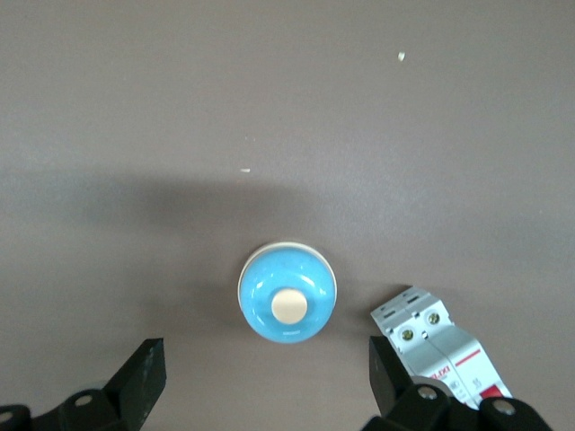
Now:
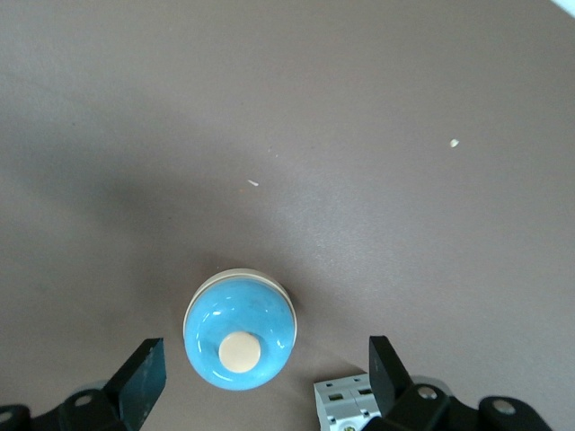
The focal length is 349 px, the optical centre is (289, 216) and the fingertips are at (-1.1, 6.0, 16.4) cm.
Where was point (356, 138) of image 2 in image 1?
[313, 93]
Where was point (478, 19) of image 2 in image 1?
out of view
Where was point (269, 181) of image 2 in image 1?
[258, 163]
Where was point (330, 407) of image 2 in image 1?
[386, 322]
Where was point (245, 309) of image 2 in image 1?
[281, 272]
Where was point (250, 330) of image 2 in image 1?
[291, 287]
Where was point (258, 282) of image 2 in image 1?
[285, 247]
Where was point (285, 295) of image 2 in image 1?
[312, 250]
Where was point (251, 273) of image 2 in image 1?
[277, 243]
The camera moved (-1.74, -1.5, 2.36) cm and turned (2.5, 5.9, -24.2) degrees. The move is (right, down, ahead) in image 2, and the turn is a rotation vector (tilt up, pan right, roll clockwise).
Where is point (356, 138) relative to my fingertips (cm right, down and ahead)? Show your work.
In image 1: (313, 93)
Lens distortion: small
Without the rotation = (313, 93) rotated by (-2.5, -5.9, 24.2) degrees = (322, 123)
Shift in x = 322 - 356 = -34 px
Pixels from centre = 322 - 289 = 33 px
Depth = (focal length * move right - pixels from centre * move ahead) / shift = (349 * (-1.74) - 33 * 2.36) / (-34) = (-607.26 - 77.88) / (-34) = -685.14 / (-34) = 20.2 cm
Right of the camera = (x - centre x) * depth / focal length = (356 - 289) * 20.2 / 349 = 3.9 cm
Down from the camera = (y - centre y) * depth / focal length = (138 - 216) * 20.2 / 349 = -4.5 cm
From the fingertips = (right, down, depth) - fingertips = (3.9, -4.5, 20.2) - (-1.1, 6.0, 16.4) = (5.0, -10.5, 3.8) cm
Between the fingers? no
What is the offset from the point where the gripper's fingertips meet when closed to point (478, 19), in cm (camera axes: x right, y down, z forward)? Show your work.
In image 1: out of view, so can't triangulate
Estimated depth: about 21.5 cm
Right of the camera: about 11.8 cm
Down from the camera: about -12.4 cm
From the fingertips = (right, down, depth) - fingertips = (11.8, -12.4, 21.5) - (-1.1, 6.0, 16.4) = (12.9, -18.4, 5.1) cm
Between the fingers? no
